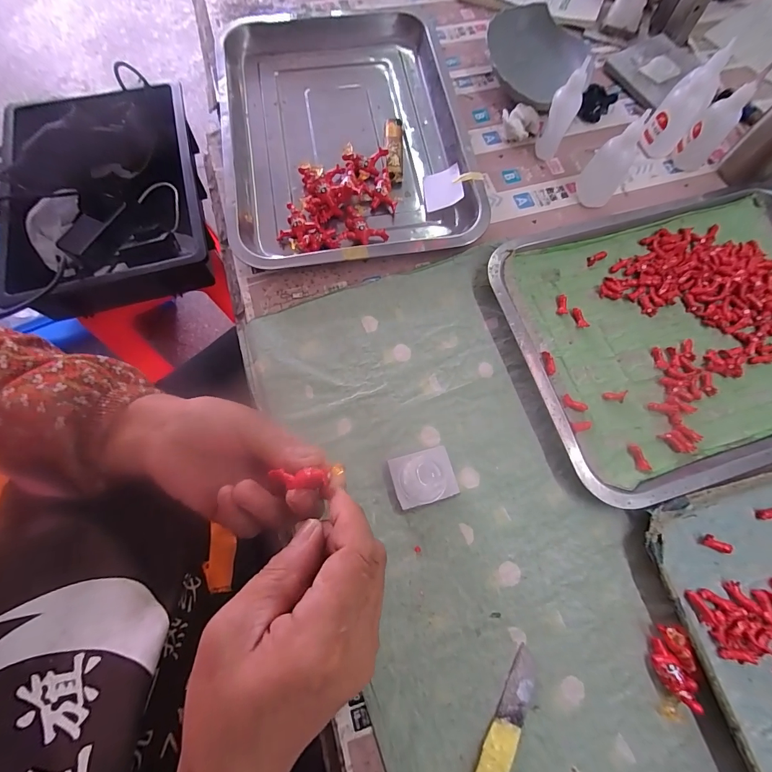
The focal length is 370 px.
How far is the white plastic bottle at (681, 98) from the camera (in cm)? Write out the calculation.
Edges: (735, 37), (643, 152)
Physical size ≈ 15.9 cm
Apparent size = √((735 - 643)² + (152 - 37)²) = 147 px
Distance from the camera = focal length · physical size / apparent size = 370 · 15.9 / 147 = 40.0 cm
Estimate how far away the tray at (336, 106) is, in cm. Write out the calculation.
Edges: (225, 189), (485, 189)
Physical size ≈ 29.4 cm
Apparent size = 485 - 225 = 260 px
Distance from the camera = focal length · physical size / apparent size = 370 · 29.4 / 260 = 41.8 cm
